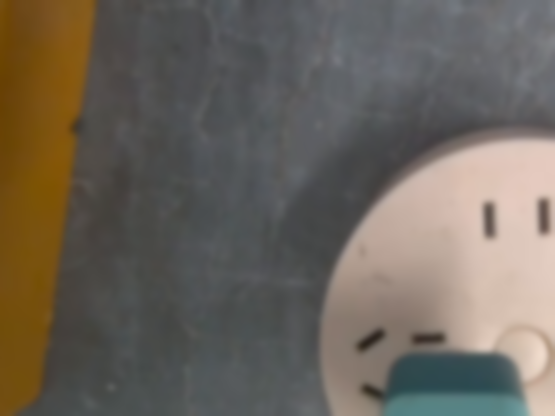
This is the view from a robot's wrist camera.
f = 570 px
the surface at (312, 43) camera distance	0.16 metres
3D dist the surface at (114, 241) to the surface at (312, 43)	0.08 metres
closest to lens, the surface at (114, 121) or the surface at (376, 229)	the surface at (376, 229)
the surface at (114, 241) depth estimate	0.18 metres
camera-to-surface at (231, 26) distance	0.16 metres
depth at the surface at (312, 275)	0.17 metres
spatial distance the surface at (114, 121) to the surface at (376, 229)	0.08 metres
